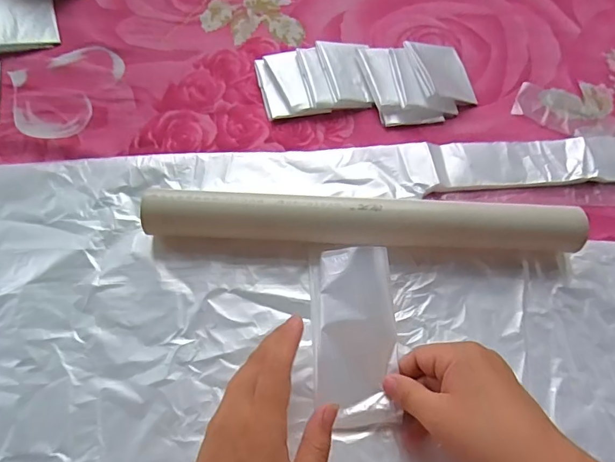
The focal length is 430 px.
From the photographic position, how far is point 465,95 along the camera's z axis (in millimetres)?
451

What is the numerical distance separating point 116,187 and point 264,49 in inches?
8.96

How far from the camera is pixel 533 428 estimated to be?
0.785ft

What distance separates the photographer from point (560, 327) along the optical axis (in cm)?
34.2

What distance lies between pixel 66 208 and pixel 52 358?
5.07 inches

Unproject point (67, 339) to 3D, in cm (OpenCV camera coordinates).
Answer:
(-18.3, 8.2, 32.7)

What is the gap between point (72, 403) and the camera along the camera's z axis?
305mm

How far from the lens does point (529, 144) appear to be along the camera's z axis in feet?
1.380

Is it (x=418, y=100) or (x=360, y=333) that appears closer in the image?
(x=360, y=333)

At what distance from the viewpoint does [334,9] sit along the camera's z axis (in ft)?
1.690

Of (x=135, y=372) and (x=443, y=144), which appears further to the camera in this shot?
(x=443, y=144)

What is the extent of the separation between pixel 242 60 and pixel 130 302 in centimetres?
28.7

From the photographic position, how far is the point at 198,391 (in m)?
0.315

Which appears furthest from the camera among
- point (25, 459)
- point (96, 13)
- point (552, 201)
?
point (96, 13)

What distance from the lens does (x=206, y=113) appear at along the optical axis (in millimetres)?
438

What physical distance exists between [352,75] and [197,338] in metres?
0.303

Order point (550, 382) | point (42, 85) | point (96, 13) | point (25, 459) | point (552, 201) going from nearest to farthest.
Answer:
point (25, 459), point (550, 382), point (552, 201), point (42, 85), point (96, 13)

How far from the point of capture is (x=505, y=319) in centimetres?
34.5

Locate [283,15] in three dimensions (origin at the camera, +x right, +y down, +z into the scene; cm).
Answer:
(-2.8, -25.5, 50.7)

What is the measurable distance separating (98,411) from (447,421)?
0.780 feet

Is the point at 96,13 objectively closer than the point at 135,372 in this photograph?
No

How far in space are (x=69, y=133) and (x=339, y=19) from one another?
0.324 meters

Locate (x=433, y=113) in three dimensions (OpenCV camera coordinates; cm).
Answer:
(12.8, -11.9, 43.6)
